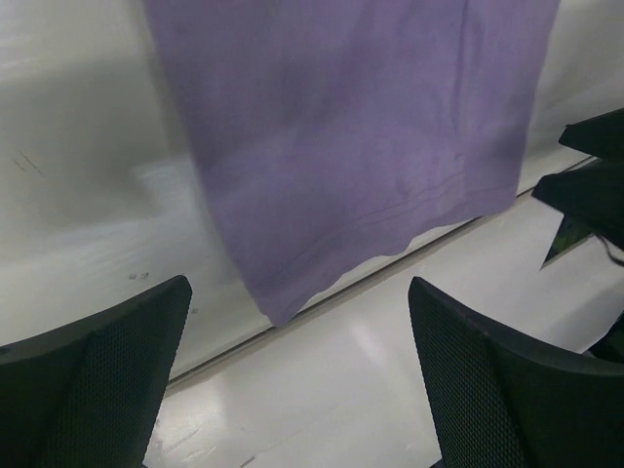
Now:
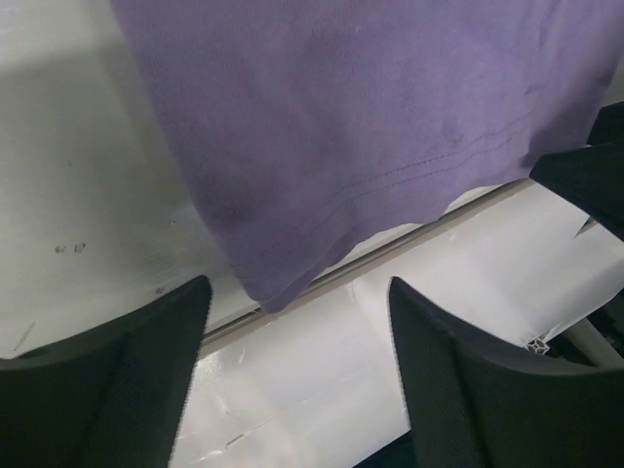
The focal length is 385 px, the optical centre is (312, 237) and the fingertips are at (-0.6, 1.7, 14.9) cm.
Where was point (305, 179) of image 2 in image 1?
[299, 225]
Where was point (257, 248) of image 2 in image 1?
[266, 277]
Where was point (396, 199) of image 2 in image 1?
[368, 236]
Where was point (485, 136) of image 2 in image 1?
[428, 189]
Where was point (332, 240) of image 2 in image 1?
[321, 270]
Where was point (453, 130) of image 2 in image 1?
[403, 186]
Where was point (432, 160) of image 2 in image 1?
[391, 207]
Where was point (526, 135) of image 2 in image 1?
[461, 186]
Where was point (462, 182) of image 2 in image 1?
[417, 222]
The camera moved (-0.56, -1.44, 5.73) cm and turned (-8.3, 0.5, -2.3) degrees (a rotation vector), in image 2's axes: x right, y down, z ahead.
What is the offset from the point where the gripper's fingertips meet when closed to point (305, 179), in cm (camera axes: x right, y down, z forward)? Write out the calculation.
In image 1: (299, 225)
Lens distortion: small
With the camera's turn undone = (299, 225) rotated by (8.3, -0.5, 2.3) degrees = (297, 168)
Parallax in y = 168 - 179 = -11 px
Pixels from centre = 168 - 237 = -69 px
Depth = (focal length × move down - pixels from centre × move ahead) / parallax = (385 × (-1.44) - (-69) × 5.73) / (-11) = (-554.4 - (-395.37)) / (-11) = -159.03 / (-11) = 14.5 cm
Right of the camera = (x - centre x) × depth / focal length = (305 - 312) × 14.5 / 385 = -0.3 cm
Down from the camera = (y - centre y) × depth / focal length = (179 - 237) × 14.5 / 385 = -2.2 cm
Offset = (right, down, depth) - fingertips = (-0.3, -2.2, 14.5) - (-0.6, 1.7, 14.9) = (0.3, -3.9, -0.4) cm
Would closing now pinch that exact spot? no
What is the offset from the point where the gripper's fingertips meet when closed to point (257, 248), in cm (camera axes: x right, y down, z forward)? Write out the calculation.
In image 1: (266, 277)
Lens distortion: small
With the camera's turn undone = (266, 277) rotated by (8.3, -0.5, 2.3) degrees = (262, 219)
Parallax in y = 219 - 248 = -29 px
Pixels from centre = 219 - 237 = -18 px
Depth = (focal length × move down - pixels from centre × move ahead) / parallax = (385 × (-1.44) - (-18) × 5.73) / (-29) = (-554.4 - (-103.14)) / (-29) = -451.26 / (-29) = 15.6 cm
Right of the camera = (x - centre x) × depth / focal length = (257 - 312) × 15.6 / 385 = -2.2 cm
Down from the camera = (y - centre y) × depth / focal length = (248 - 237) × 15.6 / 385 = 0.4 cm
Offset = (right, down, depth) - fingertips = (-2.2, 0.4, 15.6) - (-0.6, 1.7, 14.9) = (-1.6, -1.3, 0.7) cm
Would closing now pinch that exact spot? maybe
